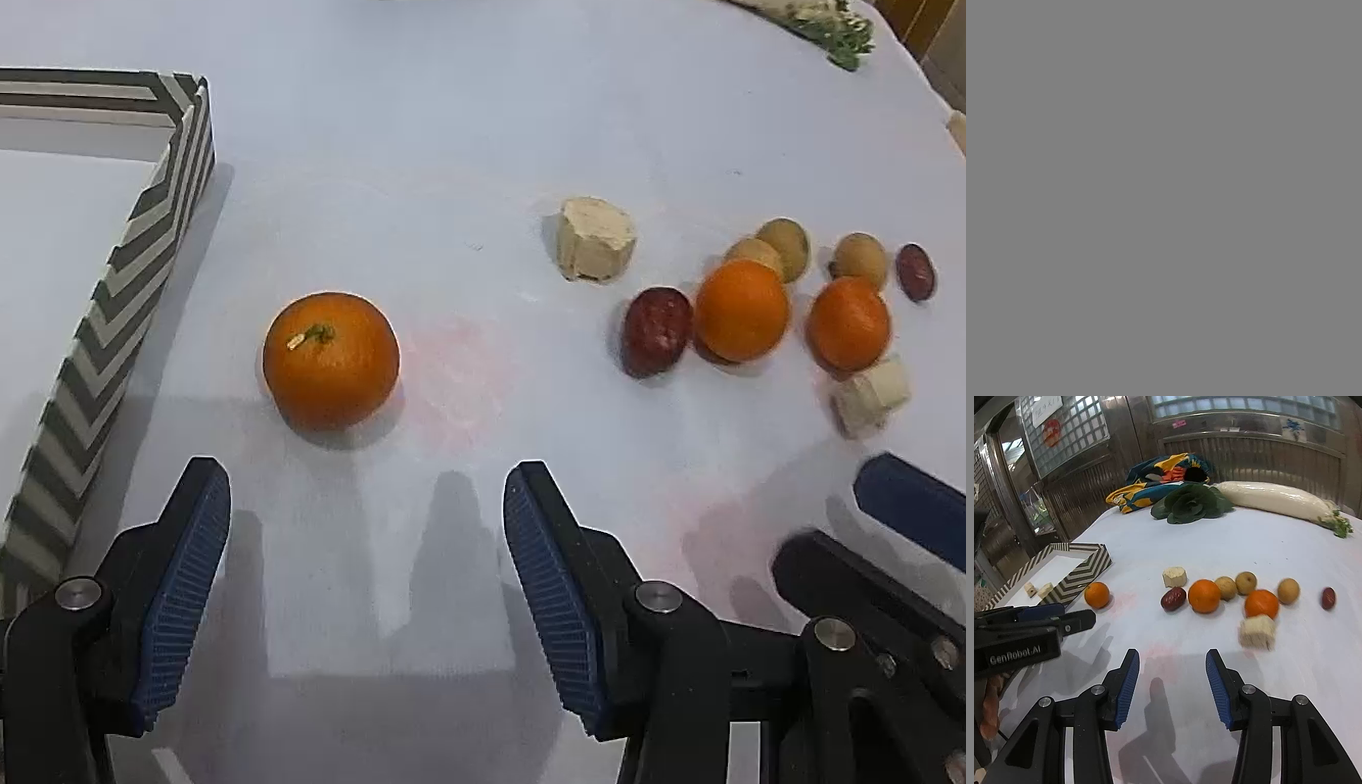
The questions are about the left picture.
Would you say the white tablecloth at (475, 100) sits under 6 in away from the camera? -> no
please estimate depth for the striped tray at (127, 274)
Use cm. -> 13.0 cm
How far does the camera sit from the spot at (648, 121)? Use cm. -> 25.8 cm
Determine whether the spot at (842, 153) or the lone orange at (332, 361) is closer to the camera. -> the lone orange at (332, 361)
